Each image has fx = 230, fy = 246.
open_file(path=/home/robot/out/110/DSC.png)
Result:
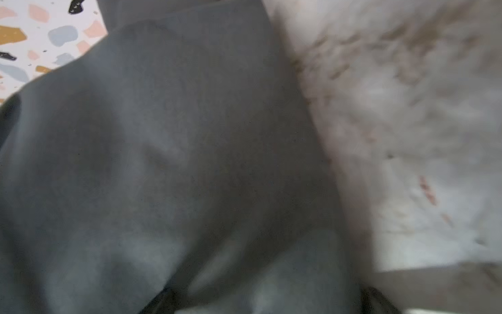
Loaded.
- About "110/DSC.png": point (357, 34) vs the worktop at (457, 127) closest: the worktop at (457, 127)
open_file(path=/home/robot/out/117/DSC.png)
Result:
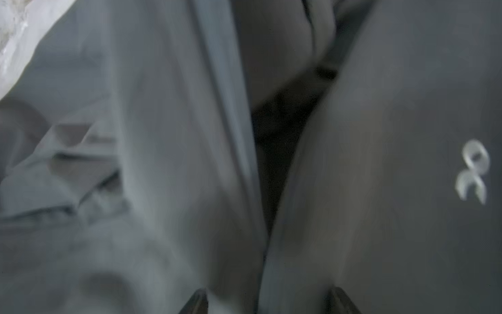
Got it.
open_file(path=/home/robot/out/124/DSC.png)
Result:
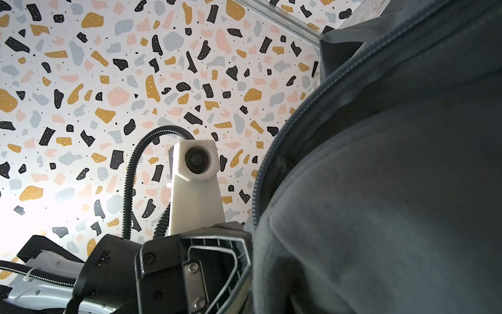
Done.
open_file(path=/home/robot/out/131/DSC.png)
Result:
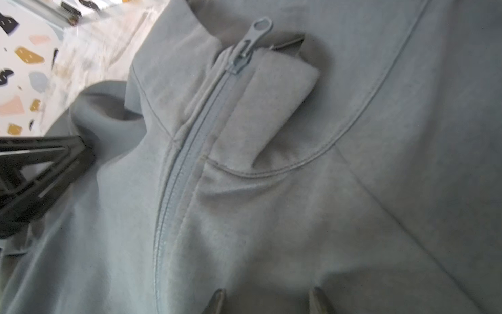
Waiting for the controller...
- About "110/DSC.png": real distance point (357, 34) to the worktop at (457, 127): 46 millimeters
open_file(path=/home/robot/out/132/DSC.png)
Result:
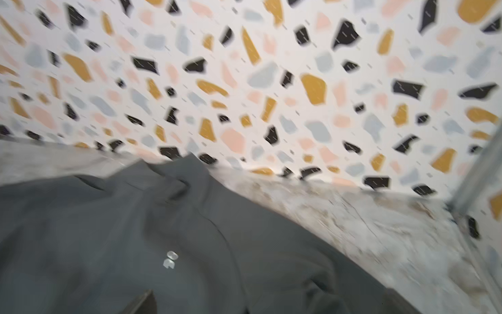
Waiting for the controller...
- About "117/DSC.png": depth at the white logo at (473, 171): 93 millimeters
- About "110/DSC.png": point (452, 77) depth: 62 millimeters
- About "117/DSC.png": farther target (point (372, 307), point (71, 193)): point (71, 193)
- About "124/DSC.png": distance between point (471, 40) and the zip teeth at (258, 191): 93 millimeters
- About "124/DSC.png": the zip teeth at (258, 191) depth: 105 millimeters
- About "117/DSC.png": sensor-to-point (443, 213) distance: 94 millimeters
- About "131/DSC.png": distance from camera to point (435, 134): 76 millimeters
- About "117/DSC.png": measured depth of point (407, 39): 103 millimeters
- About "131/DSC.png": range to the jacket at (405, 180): 76 millimeters
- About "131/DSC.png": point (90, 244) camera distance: 185 millimeters
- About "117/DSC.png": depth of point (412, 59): 102 millimeters
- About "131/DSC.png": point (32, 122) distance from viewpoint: 540 millimeters
